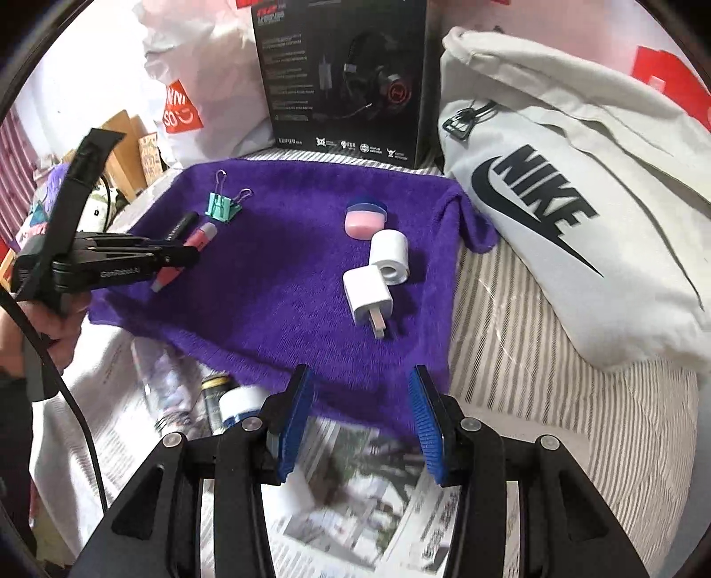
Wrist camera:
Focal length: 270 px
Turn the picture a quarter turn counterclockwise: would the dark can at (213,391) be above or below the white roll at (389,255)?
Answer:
below
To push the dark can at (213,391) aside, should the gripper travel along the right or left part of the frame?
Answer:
left
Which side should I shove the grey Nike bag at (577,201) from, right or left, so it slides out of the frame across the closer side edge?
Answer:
left
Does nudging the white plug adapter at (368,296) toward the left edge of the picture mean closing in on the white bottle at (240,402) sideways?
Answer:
yes
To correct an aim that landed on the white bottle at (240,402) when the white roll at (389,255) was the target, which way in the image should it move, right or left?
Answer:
right
